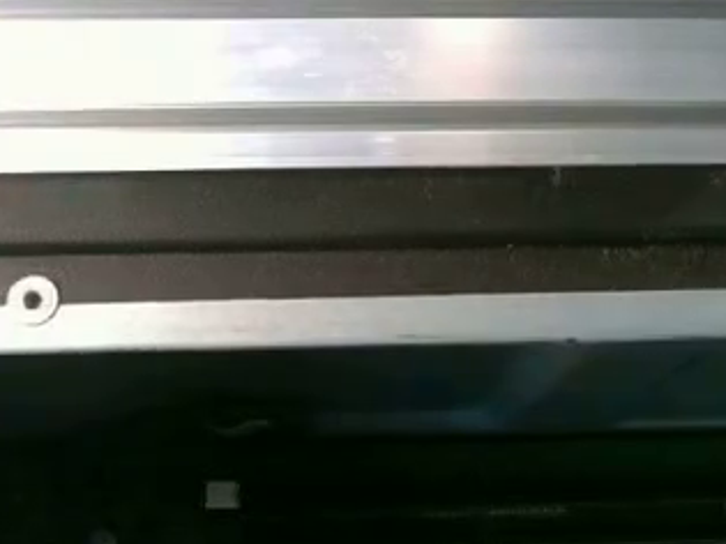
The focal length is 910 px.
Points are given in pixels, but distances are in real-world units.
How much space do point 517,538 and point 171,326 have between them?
15.8cm

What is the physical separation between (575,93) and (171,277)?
220 mm

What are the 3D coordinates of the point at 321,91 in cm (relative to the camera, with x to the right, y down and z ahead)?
(-1.2, -5.6, 28.8)

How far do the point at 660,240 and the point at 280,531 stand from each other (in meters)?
0.158

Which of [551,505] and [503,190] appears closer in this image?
[503,190]

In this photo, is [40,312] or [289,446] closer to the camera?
[40,312]

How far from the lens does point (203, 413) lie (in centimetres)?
20.7

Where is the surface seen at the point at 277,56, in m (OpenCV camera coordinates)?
(-0.026, -0.067, 0.293)

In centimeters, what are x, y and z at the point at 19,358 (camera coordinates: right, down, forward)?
(-3.5, 0.9, 9.4)

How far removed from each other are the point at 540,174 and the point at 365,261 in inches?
0.80

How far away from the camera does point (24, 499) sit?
23.2 cm

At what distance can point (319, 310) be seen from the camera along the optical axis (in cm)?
9.2

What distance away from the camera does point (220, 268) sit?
0.304ft

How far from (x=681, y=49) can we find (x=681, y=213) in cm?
22.1

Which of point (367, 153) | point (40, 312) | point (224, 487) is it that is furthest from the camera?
point (367, 153)

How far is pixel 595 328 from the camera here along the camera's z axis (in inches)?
3.58

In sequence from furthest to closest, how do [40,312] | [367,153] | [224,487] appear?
[367,153] > [224,487] > [40,312]

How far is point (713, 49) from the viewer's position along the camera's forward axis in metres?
0.291

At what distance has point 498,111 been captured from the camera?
285mm

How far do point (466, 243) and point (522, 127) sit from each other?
7.81 inches

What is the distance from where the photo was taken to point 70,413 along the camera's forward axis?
0.202 meters

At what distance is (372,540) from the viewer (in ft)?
0.739
